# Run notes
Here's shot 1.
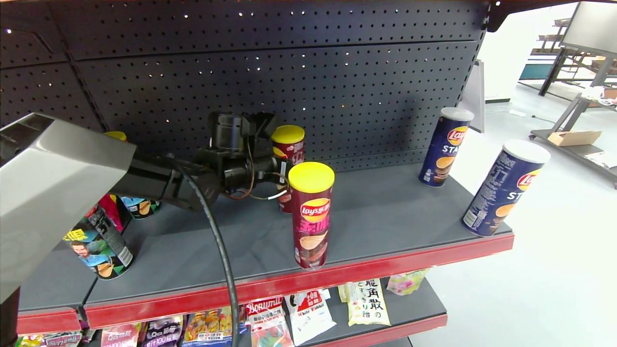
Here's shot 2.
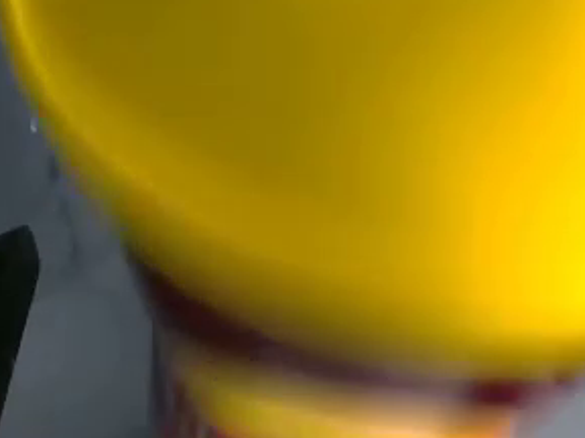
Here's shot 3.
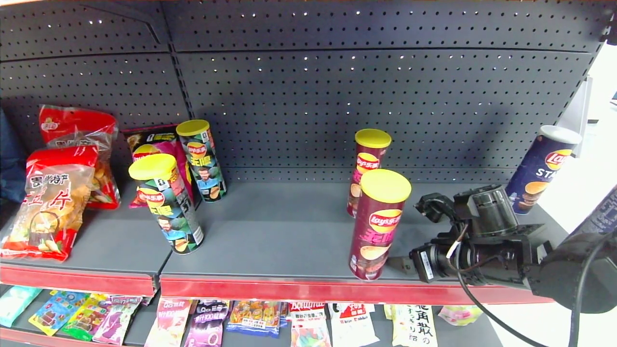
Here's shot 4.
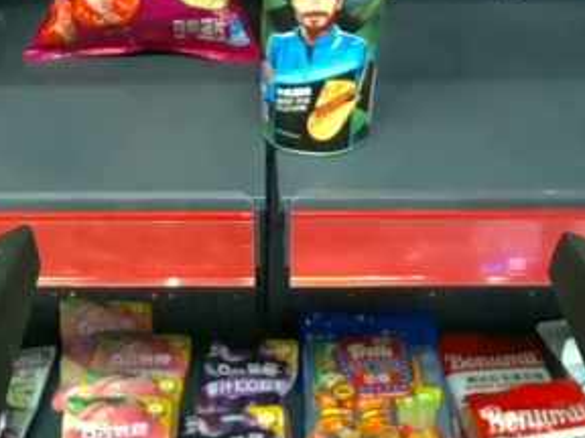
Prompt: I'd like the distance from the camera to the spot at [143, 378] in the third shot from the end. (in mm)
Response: 246 millimeters

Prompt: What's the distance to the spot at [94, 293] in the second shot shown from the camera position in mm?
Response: 262 millimeters

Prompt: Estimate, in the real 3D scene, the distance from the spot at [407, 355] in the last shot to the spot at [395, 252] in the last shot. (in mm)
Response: 423 millimeters

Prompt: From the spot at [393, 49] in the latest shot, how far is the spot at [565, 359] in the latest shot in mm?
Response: 423 millimeters

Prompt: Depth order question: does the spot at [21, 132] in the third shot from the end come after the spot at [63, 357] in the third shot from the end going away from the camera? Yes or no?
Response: no

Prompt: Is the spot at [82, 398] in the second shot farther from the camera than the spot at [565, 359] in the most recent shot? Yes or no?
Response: no

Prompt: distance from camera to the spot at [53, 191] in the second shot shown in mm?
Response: 234 millimeters

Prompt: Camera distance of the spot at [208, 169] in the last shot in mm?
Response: 367 millimeters

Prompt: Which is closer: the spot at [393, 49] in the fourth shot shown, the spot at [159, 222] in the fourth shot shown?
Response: the spot at [159, 222] in the fourth shot shown

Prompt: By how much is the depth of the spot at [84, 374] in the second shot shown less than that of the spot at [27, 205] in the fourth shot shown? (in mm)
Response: 90 millimeters

